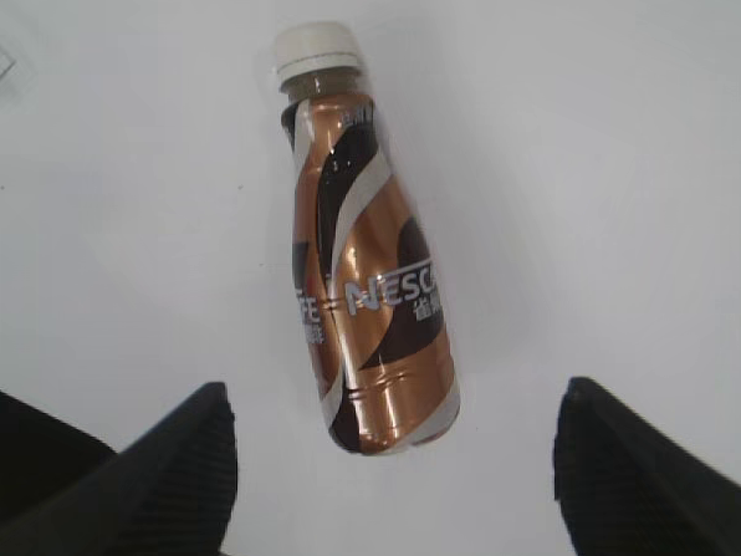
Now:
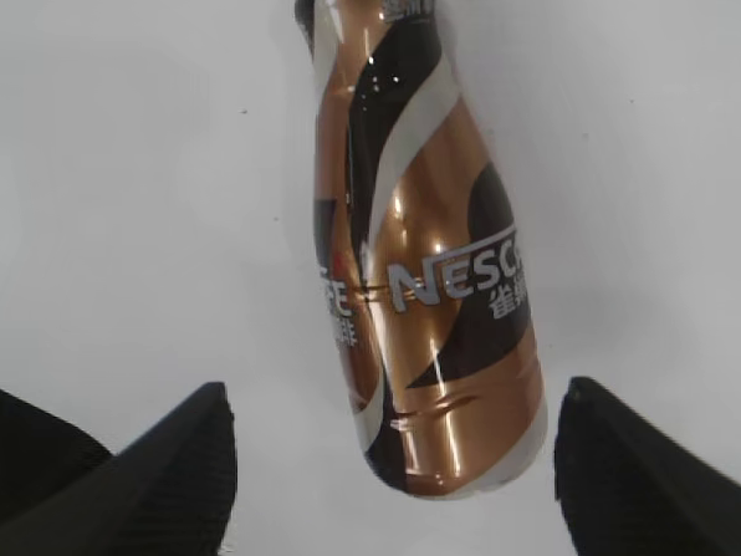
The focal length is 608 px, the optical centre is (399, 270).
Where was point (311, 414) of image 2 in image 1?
[286, 417]
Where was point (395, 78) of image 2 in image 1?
[348, 162]
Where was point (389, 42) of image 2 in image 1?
[344, 140]
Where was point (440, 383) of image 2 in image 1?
[381, 365]
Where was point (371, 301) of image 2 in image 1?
[333, 309]
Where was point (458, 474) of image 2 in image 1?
[395, 433]
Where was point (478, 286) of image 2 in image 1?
[405, 297]
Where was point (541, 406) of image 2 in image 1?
[454, 385]
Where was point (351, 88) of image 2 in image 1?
[319, 169]
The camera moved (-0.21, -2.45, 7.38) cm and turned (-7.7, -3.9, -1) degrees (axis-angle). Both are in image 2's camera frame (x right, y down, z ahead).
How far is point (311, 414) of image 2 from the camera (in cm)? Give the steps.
In image 1: (286, 417)
Lens distortion: small
Without the rotation = (286, 417) rotated by (7.7, 3.9, 1) degrees = (329, 330)
Disparity in y = 330 - 414 = -84 px
Pixels from centre = 330 - 270 = 60 px
Depth = (focal length · move down - pixels from centre · move ahead) / disparity = (608 · (-2.45) - 60 · 7.38) / (-84) = (-1489.6 - 442.8) / (-84) = -1932.4 / (-84) = 23.0 cm
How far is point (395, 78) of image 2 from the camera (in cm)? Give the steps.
In image 1: (348, 162)
Lens distortion: small
Without the rotation = (348, 162) rotated by (7.7, 3.9, 1) degrees = (391, 75)
Disparity in x = 391 - 395 = -4 px, too small to triangulate
Estimated depth ≈ 14.9 cm
